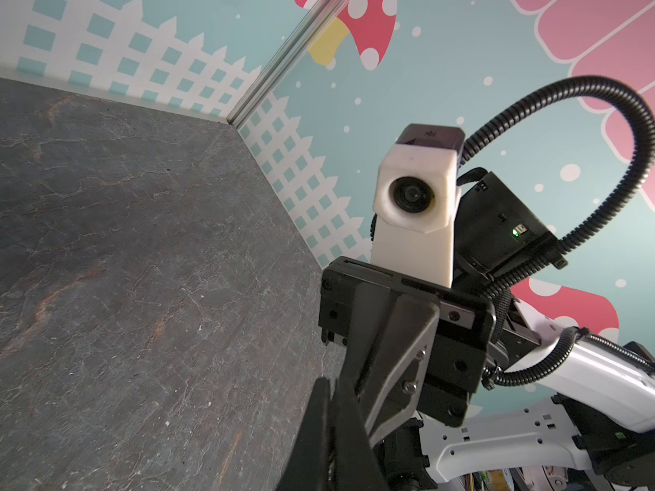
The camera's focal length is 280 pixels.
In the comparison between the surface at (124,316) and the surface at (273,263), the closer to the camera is the surface at (124,316).
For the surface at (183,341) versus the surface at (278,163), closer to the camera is the surface at (183,341).
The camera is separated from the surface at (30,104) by 369 mm.
